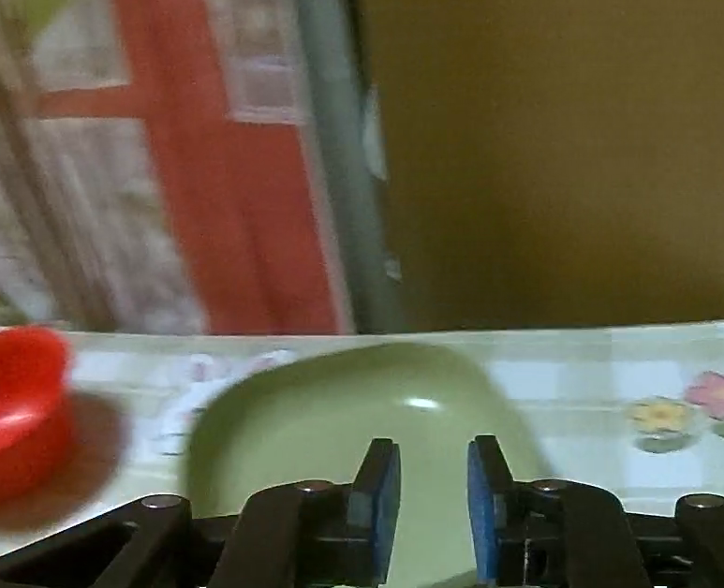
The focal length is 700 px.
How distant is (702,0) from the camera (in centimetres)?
30.8

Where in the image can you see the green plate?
(359, 430)

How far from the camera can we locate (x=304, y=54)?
0.362 meters

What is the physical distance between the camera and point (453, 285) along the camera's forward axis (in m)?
0.483

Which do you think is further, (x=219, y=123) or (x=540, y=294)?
(x=540, y=294)

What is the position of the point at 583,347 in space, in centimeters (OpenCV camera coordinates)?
(12.2, 3.0, 37.4)

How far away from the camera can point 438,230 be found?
460mm

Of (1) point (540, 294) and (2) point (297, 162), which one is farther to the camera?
(1) point (540, 294)

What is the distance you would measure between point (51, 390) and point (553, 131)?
0.322 metres

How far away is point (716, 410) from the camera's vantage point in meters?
0.310

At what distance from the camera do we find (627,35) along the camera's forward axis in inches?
13.21

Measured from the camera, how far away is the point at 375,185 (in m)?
0.452

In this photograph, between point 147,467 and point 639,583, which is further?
point 147,467

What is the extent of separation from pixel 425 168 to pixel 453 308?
111mm

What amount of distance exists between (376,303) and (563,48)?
208 millimetres

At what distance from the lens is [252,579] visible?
71 millimetres

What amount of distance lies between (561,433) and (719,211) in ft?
0.559

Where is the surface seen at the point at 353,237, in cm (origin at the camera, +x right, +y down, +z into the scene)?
(-0.5, -3.5, 43.5)
